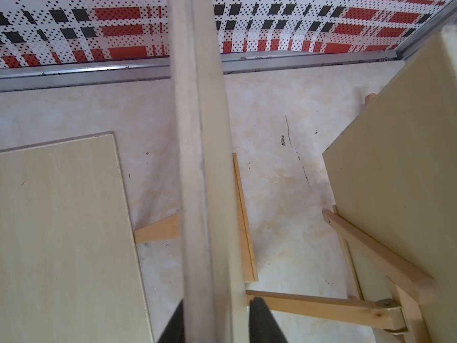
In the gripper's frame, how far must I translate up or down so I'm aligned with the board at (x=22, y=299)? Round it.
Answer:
The up/down move of the end effector in its own frame that lines it up with the board at (x=22, y=299) is 19 cm down.
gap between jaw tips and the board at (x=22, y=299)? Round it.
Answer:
Distance from the claw tips to the board at (x=22, y=299) is estimated at 37 cm.
